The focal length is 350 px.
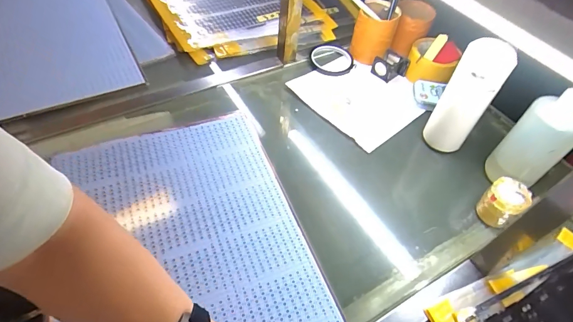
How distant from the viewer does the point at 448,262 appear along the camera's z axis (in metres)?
0.48

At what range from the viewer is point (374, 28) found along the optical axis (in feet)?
2.27

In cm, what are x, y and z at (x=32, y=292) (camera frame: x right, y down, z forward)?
(-19.4, 10.0, 26.6)

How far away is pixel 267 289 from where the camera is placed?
43.0 centimetres

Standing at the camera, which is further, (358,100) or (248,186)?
(358,100)

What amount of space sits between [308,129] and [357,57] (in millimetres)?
251

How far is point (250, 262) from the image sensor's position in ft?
1.48

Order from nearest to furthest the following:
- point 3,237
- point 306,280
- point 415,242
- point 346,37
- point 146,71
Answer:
point 3,237, point 306,280, point 415,242, point 146,71, point 346,37

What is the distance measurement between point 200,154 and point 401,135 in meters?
0.35

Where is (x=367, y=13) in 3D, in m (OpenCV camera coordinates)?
(0.164, -0.298, 0.707)

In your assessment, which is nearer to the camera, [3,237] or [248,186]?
[3,237]

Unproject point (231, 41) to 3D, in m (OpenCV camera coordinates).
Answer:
(-0.116, -0.252, 0.739)

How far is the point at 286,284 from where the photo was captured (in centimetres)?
43.4

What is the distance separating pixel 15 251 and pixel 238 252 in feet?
0.85

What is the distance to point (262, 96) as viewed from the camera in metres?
0.68

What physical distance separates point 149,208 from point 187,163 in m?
0.09

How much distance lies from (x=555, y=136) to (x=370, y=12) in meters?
0.41

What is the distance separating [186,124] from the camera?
1.966 ft

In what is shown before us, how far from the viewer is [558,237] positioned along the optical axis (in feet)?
1.64

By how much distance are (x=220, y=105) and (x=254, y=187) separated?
0.20 m

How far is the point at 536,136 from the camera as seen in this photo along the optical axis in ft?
1.54

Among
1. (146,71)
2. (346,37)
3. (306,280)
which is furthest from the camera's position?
(346,37)

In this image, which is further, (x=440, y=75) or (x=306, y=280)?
(x=440, y=75)
